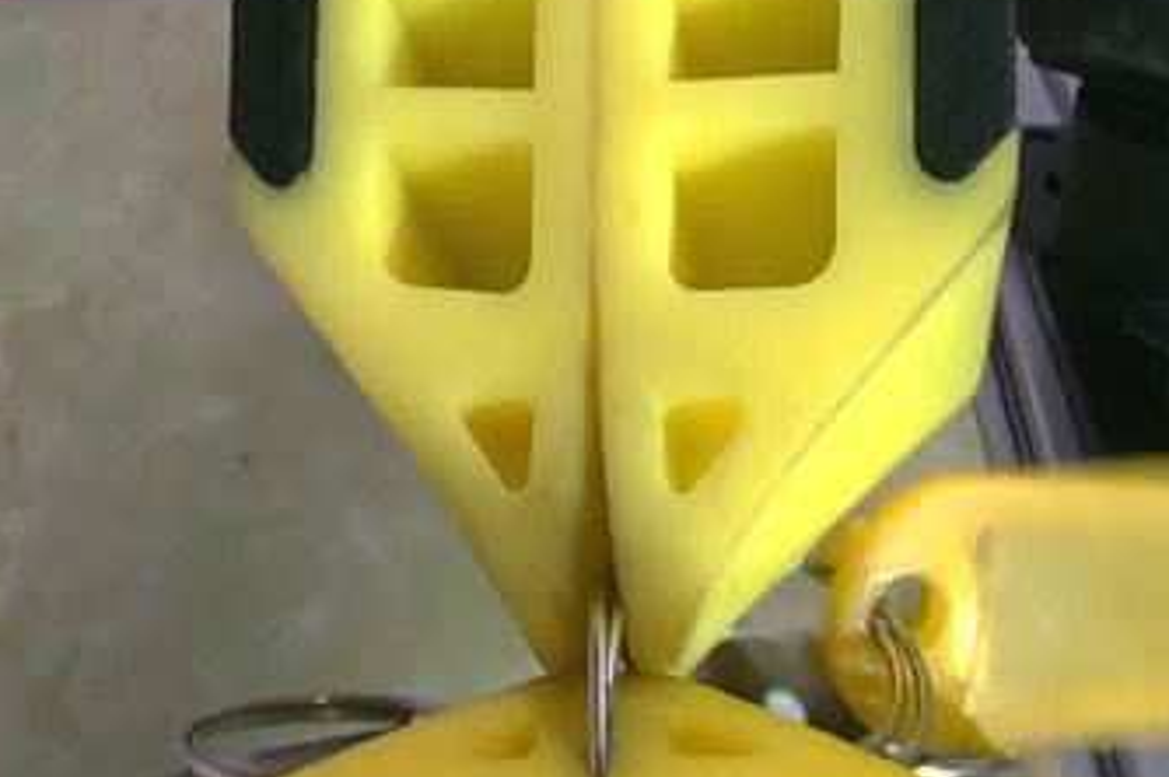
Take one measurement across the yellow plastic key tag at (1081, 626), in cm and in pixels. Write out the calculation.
True size ≈ 2.4 cm
Edge pixels: (1071, 467), (1090, 743)
Size in the image = sqrt((1090 - 1071)^2 + (743 - 467)^2) = 277 px
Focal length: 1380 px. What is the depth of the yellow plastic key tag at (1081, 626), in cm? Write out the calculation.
Depth = focal length * true size / size in the image = 1380 * 2.4 / 277 = 12.0 cm
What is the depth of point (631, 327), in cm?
8.6
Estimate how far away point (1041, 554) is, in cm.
11.3
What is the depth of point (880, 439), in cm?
9.1
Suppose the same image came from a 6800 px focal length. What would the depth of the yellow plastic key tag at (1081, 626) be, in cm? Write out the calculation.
Depth = focal length * true size / size in the image = 6800 * 2.4 / 277 = 58.9 cm
